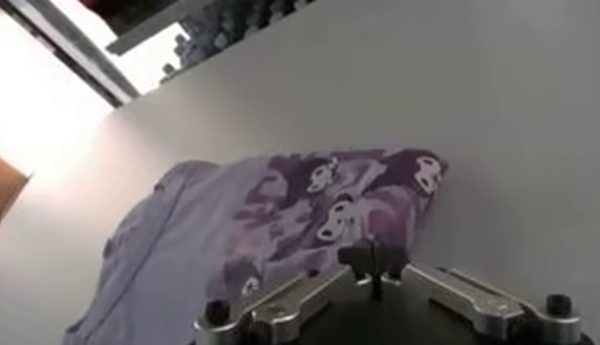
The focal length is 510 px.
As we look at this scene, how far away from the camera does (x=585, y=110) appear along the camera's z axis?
247 mm

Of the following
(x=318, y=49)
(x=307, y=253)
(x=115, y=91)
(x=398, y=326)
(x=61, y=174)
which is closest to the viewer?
(x=398, y=326)

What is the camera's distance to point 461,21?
357mm

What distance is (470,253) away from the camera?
241 millimetres

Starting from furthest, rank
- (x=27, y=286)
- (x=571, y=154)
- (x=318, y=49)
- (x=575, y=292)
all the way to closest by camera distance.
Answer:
(x=27, y=286)
(x=318, y=49)
(x=571, y=154)
(x=575, y=292)

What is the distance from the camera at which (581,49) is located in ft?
0.895

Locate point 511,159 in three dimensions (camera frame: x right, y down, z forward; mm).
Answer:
(111, -7, 258)

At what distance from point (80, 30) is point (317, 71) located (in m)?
1.930

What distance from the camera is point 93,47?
2139 mm

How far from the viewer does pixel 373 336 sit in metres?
0.160

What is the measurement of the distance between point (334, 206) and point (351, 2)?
0.907ft

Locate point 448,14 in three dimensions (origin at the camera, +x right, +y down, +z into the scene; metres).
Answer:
(0.112, -0.119, 0.371)

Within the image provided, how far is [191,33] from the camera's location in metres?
1.465

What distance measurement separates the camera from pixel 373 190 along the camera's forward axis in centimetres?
26.0

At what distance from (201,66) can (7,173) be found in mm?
2261

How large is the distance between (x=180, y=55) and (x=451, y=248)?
1298 millimetres

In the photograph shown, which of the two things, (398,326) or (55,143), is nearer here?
(398,326)

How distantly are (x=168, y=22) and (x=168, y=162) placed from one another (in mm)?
815

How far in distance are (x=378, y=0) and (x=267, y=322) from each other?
0.362 meters

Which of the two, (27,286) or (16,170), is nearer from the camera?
(27,286)

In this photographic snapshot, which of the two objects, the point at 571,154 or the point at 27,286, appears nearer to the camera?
the point at 571,154

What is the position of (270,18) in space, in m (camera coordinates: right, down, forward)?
(-0.070, -0.375, 1.242)

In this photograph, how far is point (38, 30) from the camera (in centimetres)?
119.5
